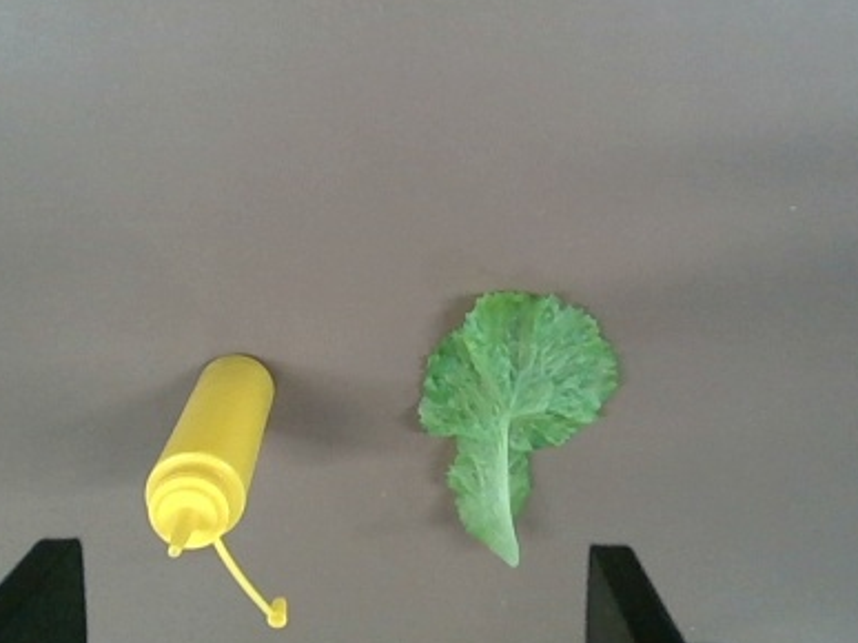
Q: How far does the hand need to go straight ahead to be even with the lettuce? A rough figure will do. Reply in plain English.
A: Approximately 353 mm.
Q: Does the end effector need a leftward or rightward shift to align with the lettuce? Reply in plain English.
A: Easy: right.
